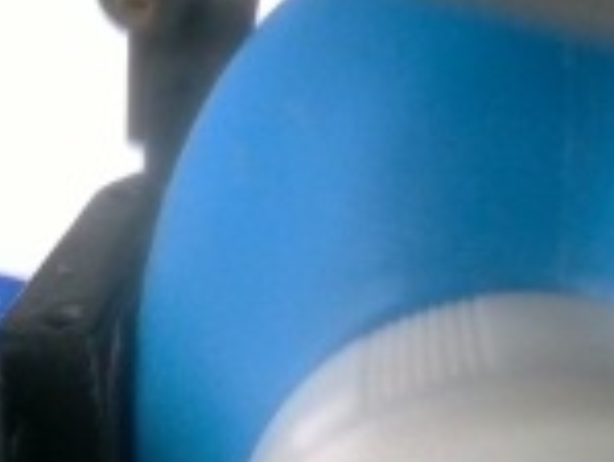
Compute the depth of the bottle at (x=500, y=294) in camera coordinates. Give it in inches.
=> Around 2.6 in.
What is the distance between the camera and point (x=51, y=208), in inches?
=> Around 15.0 in.
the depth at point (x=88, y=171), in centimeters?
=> Around 37.5 cm.
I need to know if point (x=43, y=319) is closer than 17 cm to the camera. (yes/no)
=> Yes.
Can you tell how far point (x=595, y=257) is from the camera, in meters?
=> Around 0.068 m.
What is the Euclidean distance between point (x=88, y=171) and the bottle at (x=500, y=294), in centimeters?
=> Around 32.7 cm.
